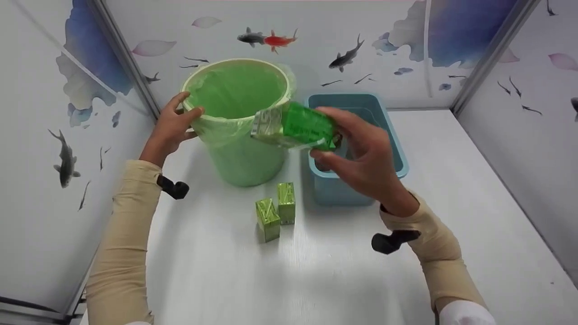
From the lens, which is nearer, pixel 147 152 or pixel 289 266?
pixel 147 152

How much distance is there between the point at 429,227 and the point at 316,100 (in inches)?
18.67

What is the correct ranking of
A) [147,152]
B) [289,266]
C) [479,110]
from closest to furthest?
[147,152] → [289,266] → [479,110]

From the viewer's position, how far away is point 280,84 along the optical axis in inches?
24.71

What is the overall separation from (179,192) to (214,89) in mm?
377

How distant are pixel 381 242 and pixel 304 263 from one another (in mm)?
282

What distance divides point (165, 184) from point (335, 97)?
518mm

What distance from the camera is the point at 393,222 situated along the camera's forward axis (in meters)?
0.36

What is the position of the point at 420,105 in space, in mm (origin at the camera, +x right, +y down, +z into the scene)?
(556, -231, 979)

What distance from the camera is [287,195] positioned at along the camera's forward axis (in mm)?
580

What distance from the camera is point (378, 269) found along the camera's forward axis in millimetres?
572

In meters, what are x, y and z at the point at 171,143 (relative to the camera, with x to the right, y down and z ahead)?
(-0.220, -0.036, 0.463)

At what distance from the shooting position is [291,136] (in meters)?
0.26

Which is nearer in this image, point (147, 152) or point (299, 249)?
point (147, 152)

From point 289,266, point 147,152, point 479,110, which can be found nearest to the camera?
point 147,152

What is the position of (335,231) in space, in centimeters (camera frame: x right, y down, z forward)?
(13.4, 18.5, 64.0)

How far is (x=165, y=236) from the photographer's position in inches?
24.94

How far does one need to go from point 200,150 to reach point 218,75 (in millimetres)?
279

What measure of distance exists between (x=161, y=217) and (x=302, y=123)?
1.914 feet

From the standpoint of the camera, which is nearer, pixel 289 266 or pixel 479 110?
pixel 289 266

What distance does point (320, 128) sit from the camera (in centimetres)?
27.1

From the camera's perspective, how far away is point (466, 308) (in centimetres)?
31.1

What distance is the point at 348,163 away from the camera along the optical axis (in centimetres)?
28.0
